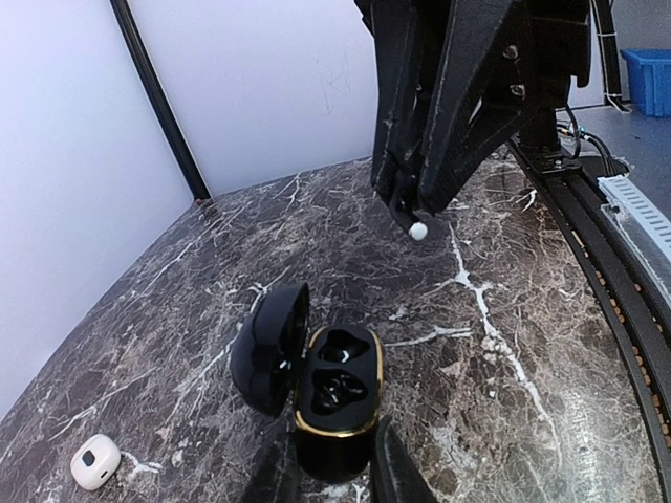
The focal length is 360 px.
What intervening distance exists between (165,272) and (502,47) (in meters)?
0.57

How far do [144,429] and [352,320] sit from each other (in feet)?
0.72

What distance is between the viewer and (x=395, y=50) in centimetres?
11.1

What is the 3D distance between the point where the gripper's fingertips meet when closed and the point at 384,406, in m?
0.15

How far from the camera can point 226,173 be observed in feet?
2.89

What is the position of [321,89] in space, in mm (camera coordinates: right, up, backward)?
(-12, 346, -708)

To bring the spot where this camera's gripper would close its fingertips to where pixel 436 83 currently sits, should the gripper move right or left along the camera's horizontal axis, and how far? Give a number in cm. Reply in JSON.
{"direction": "right", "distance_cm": 3.2}

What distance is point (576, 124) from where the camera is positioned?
0.39 metres

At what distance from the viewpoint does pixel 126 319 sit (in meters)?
0.46

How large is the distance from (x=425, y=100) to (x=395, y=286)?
0.785 ft

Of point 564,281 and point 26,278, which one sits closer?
point 564,281

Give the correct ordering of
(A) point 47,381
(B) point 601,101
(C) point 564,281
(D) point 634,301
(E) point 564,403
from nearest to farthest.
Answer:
(E) point 564,403 → (D) point 634,301 → (C) point 564,281 → (A) point 47,381 → (B) point 601,101

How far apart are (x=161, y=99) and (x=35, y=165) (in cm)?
38.9

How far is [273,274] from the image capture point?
0.43 metres

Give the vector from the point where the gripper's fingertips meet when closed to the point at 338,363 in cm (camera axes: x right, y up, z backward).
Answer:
(0.1, 2.0, -1.4)

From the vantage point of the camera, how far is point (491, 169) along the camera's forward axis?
47.9cm

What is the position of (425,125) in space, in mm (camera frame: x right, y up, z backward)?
(34, 44, -116)

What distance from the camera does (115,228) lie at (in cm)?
64.8

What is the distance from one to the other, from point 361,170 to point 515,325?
45.4cm

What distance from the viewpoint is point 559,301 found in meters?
0.25

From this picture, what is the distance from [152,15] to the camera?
66.6cm

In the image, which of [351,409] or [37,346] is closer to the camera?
[351,409]

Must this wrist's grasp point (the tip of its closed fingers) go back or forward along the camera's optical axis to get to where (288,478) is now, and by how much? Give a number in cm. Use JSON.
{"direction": "back", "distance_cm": 2.5}

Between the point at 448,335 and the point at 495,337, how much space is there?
0.123 feet

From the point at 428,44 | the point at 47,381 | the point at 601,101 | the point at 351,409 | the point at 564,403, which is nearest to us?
the point at 351,409

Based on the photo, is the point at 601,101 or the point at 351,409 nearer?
the point at 351,409

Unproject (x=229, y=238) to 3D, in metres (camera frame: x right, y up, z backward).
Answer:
(-0.160, 0.024, -0.573)
